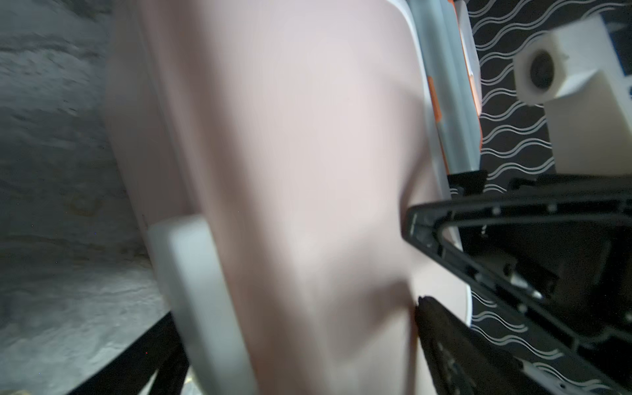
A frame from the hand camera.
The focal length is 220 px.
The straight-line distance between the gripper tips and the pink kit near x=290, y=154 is 2.8 inches.
